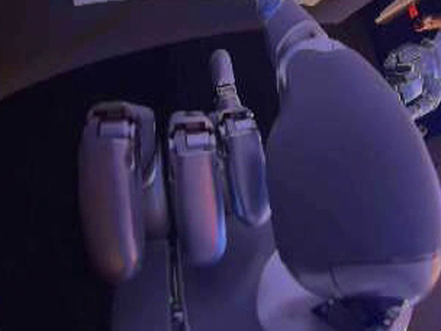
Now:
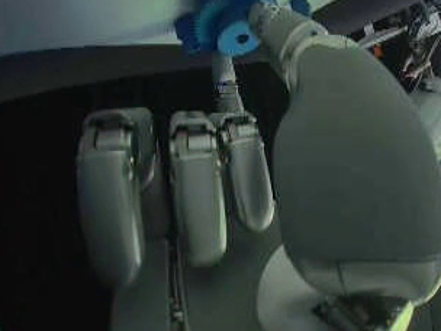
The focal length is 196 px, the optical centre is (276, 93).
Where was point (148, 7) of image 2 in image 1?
out of view
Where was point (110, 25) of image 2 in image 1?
out of view
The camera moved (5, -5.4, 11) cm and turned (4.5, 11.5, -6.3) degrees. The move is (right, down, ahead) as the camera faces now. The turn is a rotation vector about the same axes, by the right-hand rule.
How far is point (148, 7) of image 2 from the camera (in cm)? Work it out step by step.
In image 1: out of view, so can't triangulate
Depth by eye ≈ 10.9 cm
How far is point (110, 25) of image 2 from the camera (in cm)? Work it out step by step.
In image 1: out of view, so can't triangulate
Depth by eye ≈ 10.2 cm
